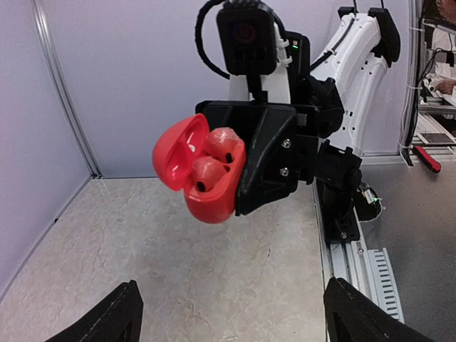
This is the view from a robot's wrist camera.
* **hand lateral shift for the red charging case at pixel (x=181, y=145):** Left: 0.02 m.
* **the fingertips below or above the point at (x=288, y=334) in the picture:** Above.
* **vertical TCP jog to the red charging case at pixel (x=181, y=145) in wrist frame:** Up: 0.05 m.
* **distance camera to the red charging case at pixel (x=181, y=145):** 0.12 m.
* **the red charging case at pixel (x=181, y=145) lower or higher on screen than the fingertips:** Higher.
